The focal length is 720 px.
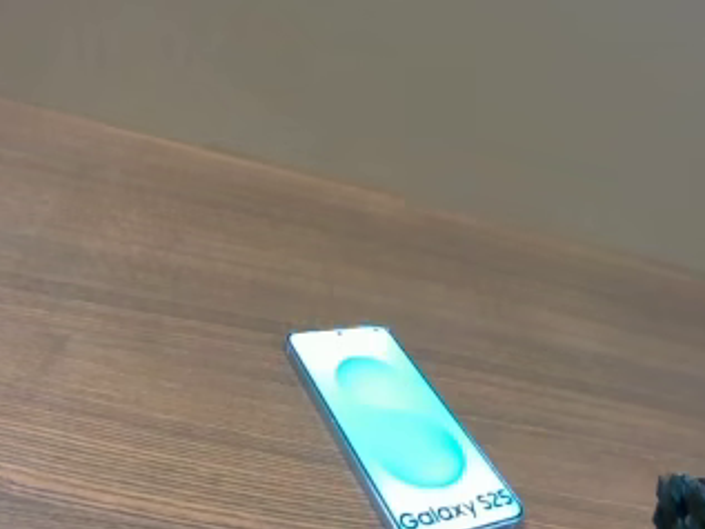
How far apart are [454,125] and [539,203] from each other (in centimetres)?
10.9

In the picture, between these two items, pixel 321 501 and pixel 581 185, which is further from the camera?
pixel 581 185

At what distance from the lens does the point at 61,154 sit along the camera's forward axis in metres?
0.519

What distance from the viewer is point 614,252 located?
667 mm

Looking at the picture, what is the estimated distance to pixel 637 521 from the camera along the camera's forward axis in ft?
1.218

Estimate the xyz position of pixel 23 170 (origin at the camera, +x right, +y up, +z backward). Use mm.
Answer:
(-225, 65, -485)

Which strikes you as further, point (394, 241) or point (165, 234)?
point (394, 241)

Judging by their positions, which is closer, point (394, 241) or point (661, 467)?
point (661, 467)

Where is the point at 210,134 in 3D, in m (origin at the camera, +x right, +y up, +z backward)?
(-0.118, 0.108, -0.594)

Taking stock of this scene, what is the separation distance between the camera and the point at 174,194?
51.7cm

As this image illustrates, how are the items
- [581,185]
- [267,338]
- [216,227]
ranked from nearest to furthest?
1. [267,338]
2. [216,227]
3. [581,185]

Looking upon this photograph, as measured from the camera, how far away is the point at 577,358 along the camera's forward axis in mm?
488

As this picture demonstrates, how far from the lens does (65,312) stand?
37.7 centimetres

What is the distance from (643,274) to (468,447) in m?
0.349

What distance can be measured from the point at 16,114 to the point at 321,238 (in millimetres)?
259

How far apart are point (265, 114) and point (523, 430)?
327mm

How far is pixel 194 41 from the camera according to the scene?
0.554 meters

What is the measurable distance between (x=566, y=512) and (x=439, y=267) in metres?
0.222

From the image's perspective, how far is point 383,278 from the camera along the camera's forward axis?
0.505m

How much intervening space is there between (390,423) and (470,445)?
0.043 metres

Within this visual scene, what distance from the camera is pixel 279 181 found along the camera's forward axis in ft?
1.921

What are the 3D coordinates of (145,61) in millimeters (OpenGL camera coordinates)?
(-163, 160, -560)

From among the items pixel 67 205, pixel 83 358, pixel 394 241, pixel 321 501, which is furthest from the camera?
pixel 394 241
